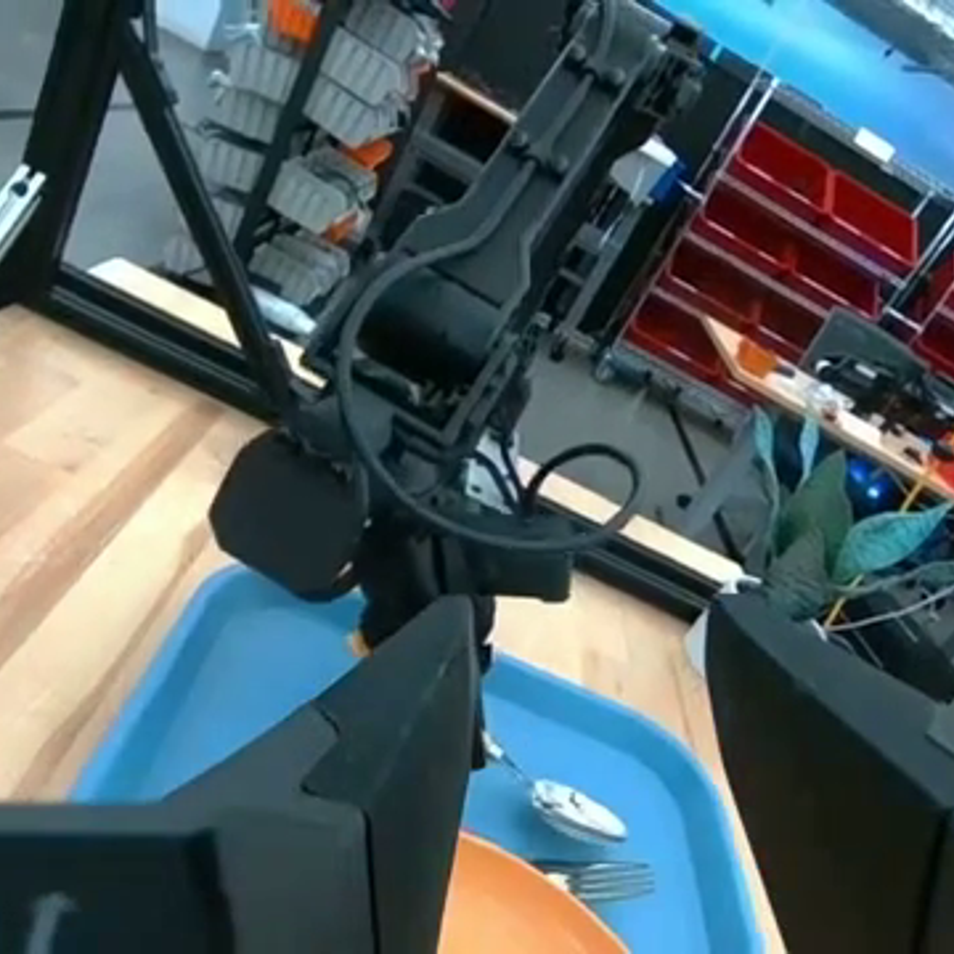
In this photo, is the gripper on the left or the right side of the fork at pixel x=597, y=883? Left.
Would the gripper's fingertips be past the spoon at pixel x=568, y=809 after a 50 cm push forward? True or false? True.
